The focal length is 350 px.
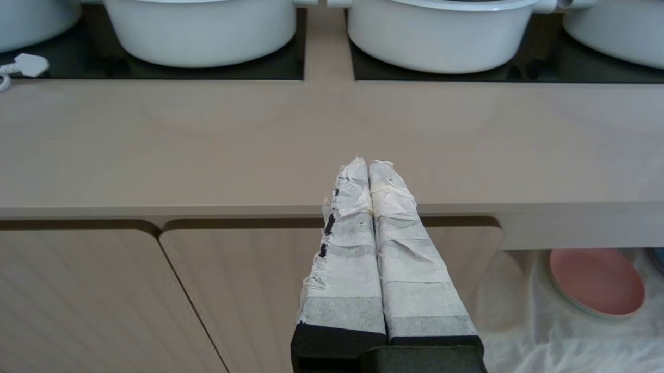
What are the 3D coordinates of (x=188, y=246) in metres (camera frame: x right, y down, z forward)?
(-0.165, 0.070, 0.413)

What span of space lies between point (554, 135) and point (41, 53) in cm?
82.2

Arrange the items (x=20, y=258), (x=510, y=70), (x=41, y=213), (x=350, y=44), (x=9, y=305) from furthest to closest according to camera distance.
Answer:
1. (x=350, y=44)
2. (x=510, y=70)
3. (x=9, y=305)
4. (x=20, y=258)
5. (x=41, y=213)

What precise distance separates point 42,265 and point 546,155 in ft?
2.11

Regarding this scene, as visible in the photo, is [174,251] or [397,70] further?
[397,70]

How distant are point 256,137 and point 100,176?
0.602ft

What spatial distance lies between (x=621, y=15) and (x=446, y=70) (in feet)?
1.10

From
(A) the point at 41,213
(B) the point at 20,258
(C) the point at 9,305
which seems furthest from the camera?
(C) the point at 9,305

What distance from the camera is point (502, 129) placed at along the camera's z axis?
483mm

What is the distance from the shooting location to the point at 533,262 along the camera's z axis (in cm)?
81.6

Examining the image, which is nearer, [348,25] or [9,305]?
[9,305]

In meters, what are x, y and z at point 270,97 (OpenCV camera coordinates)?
(-0.089, -0.131, 0.530)

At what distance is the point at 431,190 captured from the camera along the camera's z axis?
1.310 feet

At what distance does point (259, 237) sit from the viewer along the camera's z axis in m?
0.41

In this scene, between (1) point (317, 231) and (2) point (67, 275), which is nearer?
(1) point (317, 231)

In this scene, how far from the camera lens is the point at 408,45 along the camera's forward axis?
565mm

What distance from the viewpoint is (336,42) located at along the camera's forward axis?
2.211ft

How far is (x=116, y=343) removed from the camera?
0.60 m

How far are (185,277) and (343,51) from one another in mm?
457

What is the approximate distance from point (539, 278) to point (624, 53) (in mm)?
479

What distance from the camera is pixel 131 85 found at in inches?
21.49

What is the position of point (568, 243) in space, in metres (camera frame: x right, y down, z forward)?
(0.297, 0.071, 0.434)

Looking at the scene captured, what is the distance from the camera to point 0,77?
54.7 centimetres
